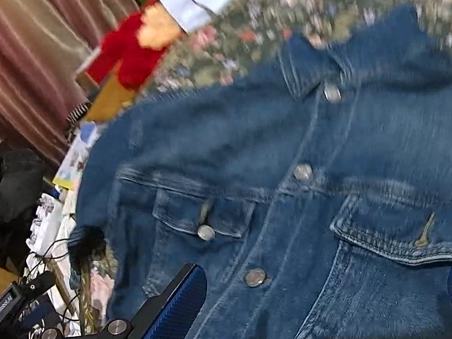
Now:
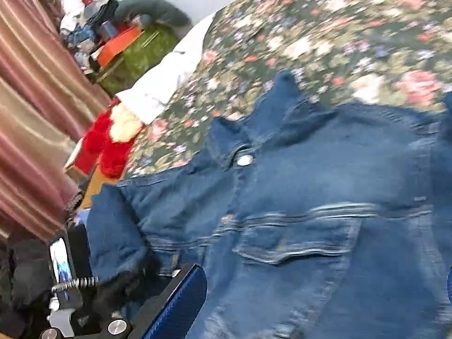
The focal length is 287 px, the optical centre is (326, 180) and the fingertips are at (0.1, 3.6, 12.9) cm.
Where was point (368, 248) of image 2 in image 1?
out of view
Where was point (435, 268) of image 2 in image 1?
out of view
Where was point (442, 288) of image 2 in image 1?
out of view
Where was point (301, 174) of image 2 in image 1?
[434, 137]
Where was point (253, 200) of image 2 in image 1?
[351, 153]
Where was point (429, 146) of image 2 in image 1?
out of view
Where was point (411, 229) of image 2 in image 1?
out of view
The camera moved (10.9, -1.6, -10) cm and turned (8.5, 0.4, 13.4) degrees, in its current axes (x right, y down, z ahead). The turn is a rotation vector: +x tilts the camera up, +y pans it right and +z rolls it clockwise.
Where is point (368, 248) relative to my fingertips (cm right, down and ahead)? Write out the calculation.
Same point in image 1: out of view, so can't triangulate
Estimated depth: about 22.1 cm
Right of the camera: about 3.3 cm
Down from the camera: about 5.4 cm
Offset = (right, down, depth) - fingertips = (3.3, 5.4, 22.1) - (0.1, 3.6, 12.9) = (3.2, 1.8, 9.2) cm
If I closed now, would that point be between the fingertips? no
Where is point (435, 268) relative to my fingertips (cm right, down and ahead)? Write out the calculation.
Same point in image 1: out of view, so can't triangulate
Estimated depth: about 17.7 cm
Right of the camera: about 7.4 cm
Down from the camera: about 6.0 cm
Offset = (right, down, depth) - fingertips = (7.4, 6.0, 17.7) - (0.1, 3.6, 12.9) = (7.3, 2.4, 4.8) cm
If I closed now, would that point be between the fingertips? no
